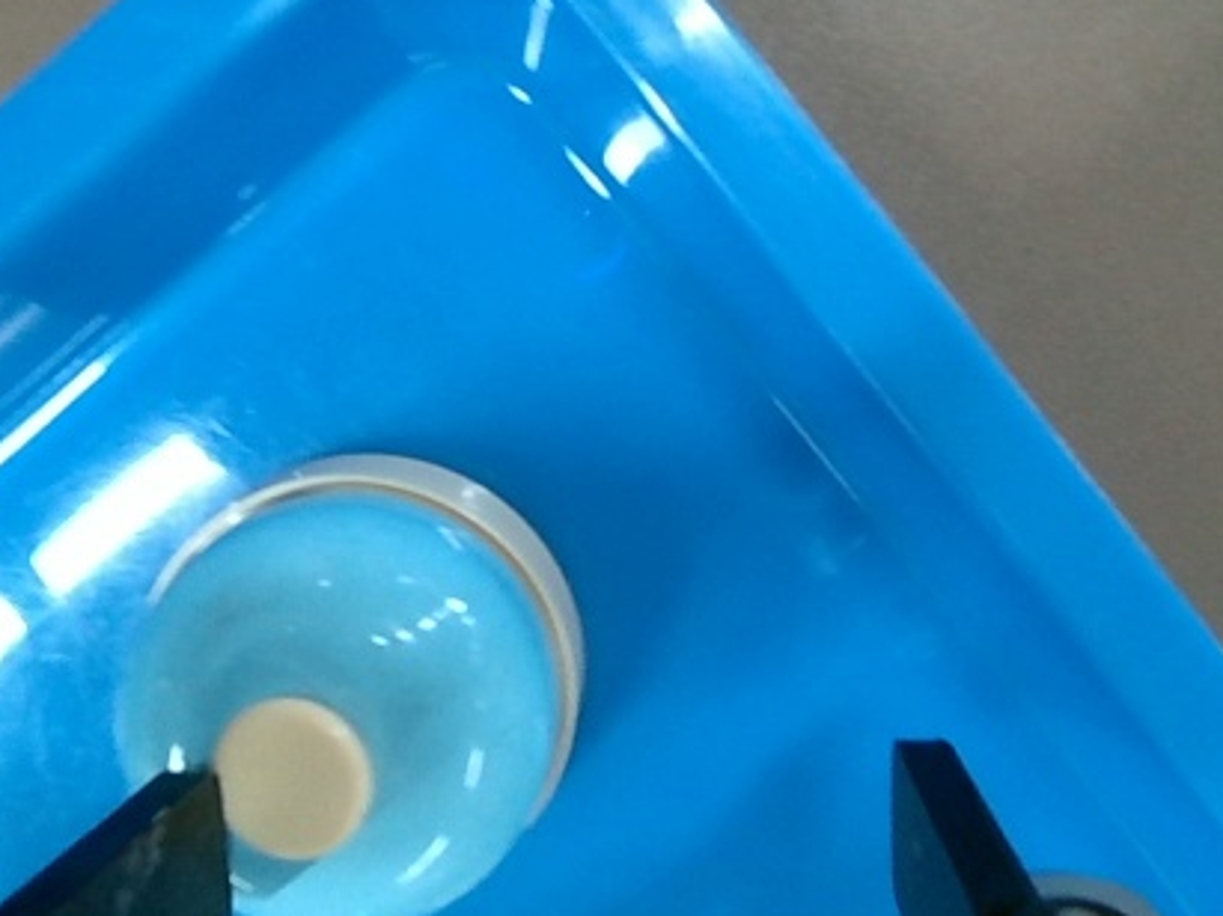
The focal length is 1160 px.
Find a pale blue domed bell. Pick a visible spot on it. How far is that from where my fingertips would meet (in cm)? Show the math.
Where the fingertips would meet: pixel (553, 765), depth ≈ 16.4 cm
Pale blue domed bell: pixel (358, 688), depth ≈ 14.3 cm
Ahead = object depth - fingertip depth = 14.3 - 16.4 = -2.1 cm
Right of the fingertips ≈ -2.3 cm
Down from the fingertips ≈ -1.7 cm
Distance = √(ahead² + right² + down²) = √((-2.1)² + (-2.3)² + (-1.7)²) = 3.5 cm
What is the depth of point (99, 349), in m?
0.172
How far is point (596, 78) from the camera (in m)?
0.148
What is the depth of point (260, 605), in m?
0.144
